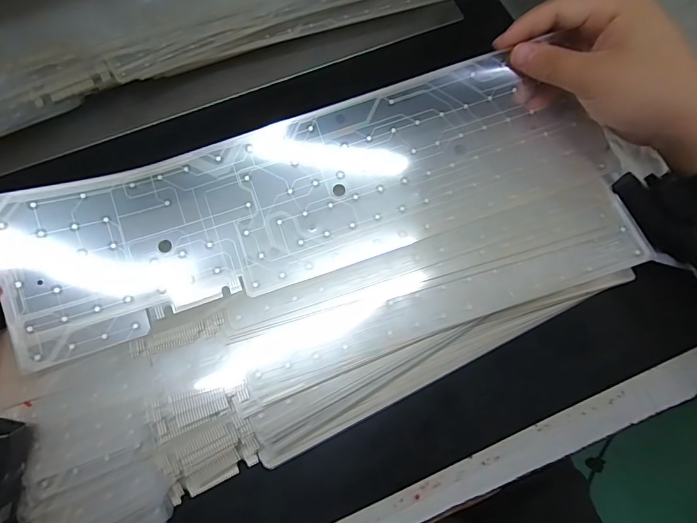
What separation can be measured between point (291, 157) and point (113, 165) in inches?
8.05

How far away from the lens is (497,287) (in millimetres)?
281

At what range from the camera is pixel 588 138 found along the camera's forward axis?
31.3cm

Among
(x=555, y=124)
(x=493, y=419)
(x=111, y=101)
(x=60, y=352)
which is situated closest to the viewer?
(x=60, y=352)

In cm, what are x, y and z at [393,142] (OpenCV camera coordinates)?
(3.3, -8.7, 29.7)

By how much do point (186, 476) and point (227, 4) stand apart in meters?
0.346

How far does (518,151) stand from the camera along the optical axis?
0.305 meters

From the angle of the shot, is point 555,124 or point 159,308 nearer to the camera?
point 159,308

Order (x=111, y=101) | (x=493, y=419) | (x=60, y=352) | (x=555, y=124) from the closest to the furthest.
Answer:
(x=60, y=352)
(x=493, y=419)
(x=555, y=124)
(x=111, y=101)

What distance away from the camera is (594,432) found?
0.919 ft

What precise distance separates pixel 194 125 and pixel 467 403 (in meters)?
0.348

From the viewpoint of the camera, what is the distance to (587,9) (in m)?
0.258

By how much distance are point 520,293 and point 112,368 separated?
26.9cm

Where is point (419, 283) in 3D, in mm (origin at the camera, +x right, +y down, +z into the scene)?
(47, 14, 277)

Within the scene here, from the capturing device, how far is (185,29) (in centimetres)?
31.7

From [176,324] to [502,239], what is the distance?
0.748 ft

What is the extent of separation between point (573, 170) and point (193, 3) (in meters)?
0.323

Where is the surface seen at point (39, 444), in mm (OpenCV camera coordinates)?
(-186, 109, 247)

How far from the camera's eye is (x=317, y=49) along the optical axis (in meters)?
0.361

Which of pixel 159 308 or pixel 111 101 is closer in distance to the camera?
pixel 159 308

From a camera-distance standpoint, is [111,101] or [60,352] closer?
[60,352]

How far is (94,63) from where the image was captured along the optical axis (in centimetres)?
30.9

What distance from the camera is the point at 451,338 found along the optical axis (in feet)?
0.926
